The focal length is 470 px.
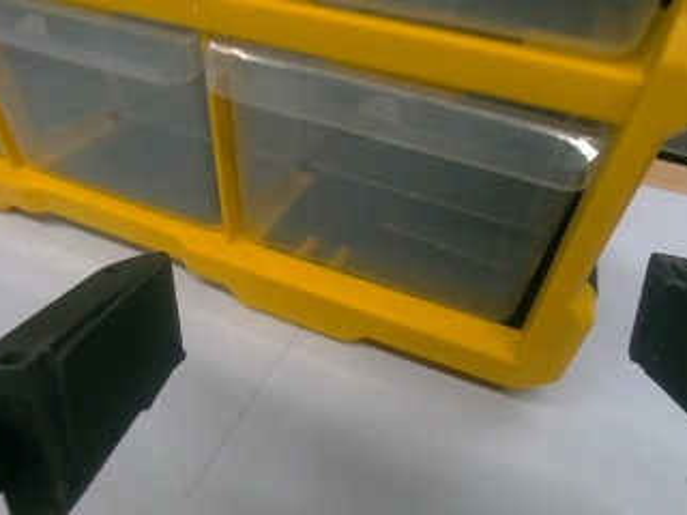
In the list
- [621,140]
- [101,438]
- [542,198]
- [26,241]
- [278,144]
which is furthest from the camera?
[26,241]

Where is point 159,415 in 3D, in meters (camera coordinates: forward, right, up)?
(0.164, -0.063, -0.055)

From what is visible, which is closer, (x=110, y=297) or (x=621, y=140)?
(x=110, y=297)

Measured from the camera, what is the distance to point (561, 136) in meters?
0.112

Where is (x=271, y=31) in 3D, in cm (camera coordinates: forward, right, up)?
(12.9, -2.0, 6.2)

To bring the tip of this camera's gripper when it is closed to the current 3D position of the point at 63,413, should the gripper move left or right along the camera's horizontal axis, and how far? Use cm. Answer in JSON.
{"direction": "left", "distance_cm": 5.1}

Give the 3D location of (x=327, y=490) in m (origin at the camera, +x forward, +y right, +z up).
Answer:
(0.147, -0.005, -0.074)

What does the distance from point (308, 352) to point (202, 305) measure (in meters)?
0.052

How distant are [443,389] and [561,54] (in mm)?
121

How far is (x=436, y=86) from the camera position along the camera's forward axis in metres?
0.121

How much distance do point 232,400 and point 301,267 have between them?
0.055 m

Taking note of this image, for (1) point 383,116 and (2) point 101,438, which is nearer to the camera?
(2) point 101,438

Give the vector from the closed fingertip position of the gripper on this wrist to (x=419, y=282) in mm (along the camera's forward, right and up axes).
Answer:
(60, 14, -3)

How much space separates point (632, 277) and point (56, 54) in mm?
264

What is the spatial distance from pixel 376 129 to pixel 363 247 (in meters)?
0.057

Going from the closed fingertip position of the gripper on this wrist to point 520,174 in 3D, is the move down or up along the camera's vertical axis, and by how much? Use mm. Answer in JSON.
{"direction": "up", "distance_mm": 28}

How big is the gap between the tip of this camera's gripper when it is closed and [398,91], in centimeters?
5.1

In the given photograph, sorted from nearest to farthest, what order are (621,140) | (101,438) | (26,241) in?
(101,438)
(621,140)
(26,241)

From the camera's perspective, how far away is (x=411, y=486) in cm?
14.9

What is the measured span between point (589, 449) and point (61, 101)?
243mm

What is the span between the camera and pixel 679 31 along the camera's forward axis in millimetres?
90

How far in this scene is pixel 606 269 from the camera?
0.766 ft

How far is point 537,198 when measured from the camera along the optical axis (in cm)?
13.4

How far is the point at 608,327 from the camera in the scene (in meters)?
0.203

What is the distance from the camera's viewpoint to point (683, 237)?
259 millimetres

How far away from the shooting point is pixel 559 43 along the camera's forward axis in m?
0.107

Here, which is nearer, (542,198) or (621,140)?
(621,140)
